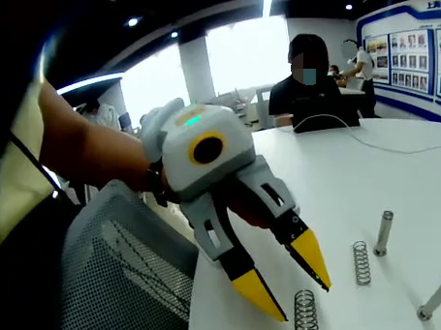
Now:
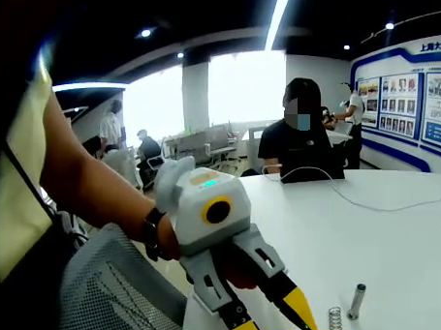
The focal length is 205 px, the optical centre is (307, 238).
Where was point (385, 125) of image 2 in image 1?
[397, 81]
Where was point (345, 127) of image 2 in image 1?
[356, 83]
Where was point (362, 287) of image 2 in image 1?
[389, 216]
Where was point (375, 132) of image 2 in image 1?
[388, 88]
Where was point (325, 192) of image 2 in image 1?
[340, 138]
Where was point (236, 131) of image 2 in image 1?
[244, 97]
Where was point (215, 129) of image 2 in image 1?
[222, 98]
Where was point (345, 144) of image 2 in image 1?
[357, 95]
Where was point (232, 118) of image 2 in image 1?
[238, 85]
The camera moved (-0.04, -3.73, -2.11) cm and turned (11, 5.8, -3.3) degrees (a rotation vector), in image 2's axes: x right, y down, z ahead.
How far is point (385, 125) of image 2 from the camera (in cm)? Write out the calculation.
In image 1: (397, 81)
Lens distortion: too large to triangulate
Depth by eye: about 307.2 cm
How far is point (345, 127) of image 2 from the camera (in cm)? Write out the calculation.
In image 1: (356, 83)
Lens distortion: too large to triangulate
Depth by eye: about 253.5 cm
